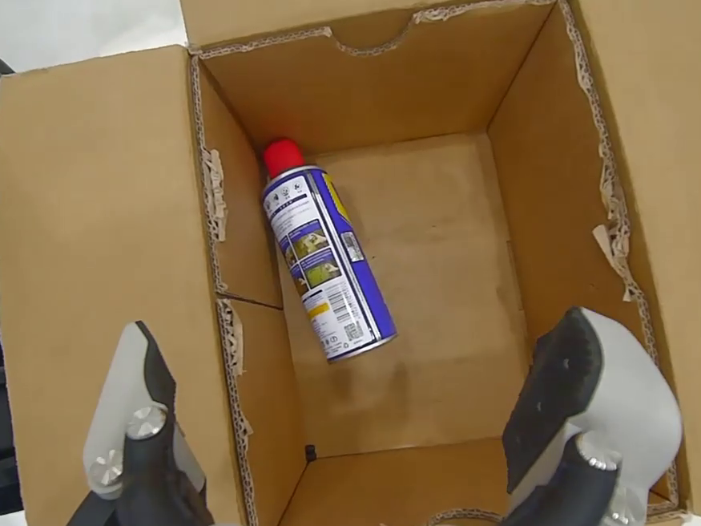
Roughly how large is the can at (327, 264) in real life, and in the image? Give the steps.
Actual size ≈ 19.6 cm
Edges: (273, 140), (365, 352)
Apparent size = √((365 − 273)² + (352 − 140)²) = 231 px
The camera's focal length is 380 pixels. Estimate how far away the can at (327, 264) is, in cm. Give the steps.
Depth = focal length × actual size / apparent size = 380 × 19.6 / 231 = 32.2 cm
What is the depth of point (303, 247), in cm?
30.2
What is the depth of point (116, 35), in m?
0.40
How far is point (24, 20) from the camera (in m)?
1.07
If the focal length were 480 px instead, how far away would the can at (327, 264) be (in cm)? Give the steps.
Depth = focal length × actual size / apparent size = 480 × 19.6 / 231 = 40.7 cm
